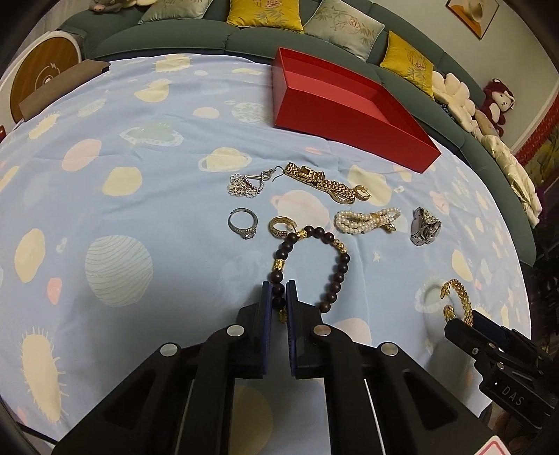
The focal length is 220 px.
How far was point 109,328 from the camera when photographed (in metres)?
0.086

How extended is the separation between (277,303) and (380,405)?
0.084 metres

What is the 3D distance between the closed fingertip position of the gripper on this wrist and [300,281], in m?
0.016

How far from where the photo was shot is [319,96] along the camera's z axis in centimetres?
18.2

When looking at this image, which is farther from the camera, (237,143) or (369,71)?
(369,71)

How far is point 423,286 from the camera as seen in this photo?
16.7cm

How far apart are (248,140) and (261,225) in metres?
0.096

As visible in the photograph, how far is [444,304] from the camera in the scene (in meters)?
0.164

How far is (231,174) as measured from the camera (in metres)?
0.166

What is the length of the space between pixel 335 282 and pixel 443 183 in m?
0.322

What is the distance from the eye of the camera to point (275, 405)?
93mm

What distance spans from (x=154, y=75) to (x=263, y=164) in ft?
0.873

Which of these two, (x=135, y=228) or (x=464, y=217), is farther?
(x=464, y=217)

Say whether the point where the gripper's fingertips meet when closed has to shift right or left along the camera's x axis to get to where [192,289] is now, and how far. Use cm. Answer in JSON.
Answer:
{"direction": "left", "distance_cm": 5.1}

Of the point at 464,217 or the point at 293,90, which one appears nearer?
the point at 293,90

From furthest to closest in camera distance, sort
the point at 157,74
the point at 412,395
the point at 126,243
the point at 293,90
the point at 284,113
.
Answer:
the point at 157,74, the point at 284,113, the point at 293,90, the point at 126,243, the point at 412,395

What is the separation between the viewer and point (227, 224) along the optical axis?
143 mm

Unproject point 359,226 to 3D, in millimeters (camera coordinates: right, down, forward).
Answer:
(66, -8, 173)

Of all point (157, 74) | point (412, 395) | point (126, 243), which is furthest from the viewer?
point (157, 74)

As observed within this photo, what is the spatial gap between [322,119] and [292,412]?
255 mm

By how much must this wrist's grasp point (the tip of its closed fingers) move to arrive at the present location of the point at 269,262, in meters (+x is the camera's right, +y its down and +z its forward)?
(-0.007, -0.017, 0.008)

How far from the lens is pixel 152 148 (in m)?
0.157

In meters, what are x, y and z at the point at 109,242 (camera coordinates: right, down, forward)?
(-0.112, 0.005, 0.110)

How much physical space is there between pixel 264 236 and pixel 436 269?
182 mm

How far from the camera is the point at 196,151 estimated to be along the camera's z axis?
16.9 cm

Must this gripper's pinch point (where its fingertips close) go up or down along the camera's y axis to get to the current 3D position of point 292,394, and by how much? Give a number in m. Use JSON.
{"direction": "down", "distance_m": 0.055}

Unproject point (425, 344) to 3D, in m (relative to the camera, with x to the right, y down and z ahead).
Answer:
(0.122, 0.092, 0.136)
